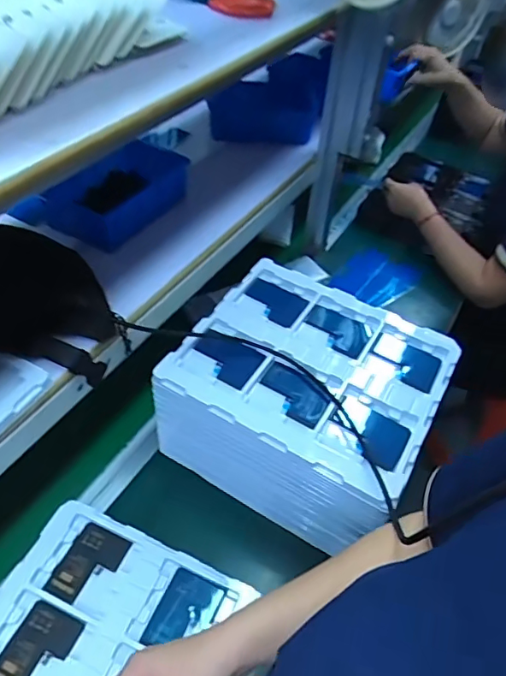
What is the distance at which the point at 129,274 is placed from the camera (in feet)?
2.572

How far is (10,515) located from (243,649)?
40.8 cm

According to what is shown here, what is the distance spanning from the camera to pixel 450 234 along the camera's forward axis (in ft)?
3.468

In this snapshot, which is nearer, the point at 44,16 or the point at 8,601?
the point at 44,16

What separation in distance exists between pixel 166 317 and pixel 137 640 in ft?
1.341

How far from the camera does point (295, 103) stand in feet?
3.126

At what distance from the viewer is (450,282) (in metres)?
1.055

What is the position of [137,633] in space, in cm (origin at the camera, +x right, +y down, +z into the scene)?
(-13.0, 33.0, 57.9)

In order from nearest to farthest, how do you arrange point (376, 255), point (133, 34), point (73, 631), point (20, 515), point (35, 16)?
1. point (35, 16)
2. point (133, 34)
3. point (73, 631)
4. point (20, 515)
5. point (376, 255)

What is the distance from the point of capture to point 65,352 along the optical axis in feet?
1.854

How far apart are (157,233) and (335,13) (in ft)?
1.275

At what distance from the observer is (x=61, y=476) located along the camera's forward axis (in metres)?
0.711

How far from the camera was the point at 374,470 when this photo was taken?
56.5cm

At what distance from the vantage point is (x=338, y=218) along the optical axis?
1.185 metres

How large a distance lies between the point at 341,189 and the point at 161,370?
2.292ft

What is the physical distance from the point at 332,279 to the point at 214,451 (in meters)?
0.475

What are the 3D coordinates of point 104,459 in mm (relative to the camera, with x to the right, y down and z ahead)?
(-212, 173, 738)

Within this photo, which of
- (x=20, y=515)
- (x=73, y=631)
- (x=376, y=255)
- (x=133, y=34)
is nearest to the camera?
(x=133, y=34)

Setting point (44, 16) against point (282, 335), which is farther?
point (282, 335)

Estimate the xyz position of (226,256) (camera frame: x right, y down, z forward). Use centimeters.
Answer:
(-4.1, -12.5, 79.3)

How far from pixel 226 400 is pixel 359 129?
511 millimetres

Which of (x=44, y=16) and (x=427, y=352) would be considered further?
(x=427, y=352)

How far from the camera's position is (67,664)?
0.555 metres
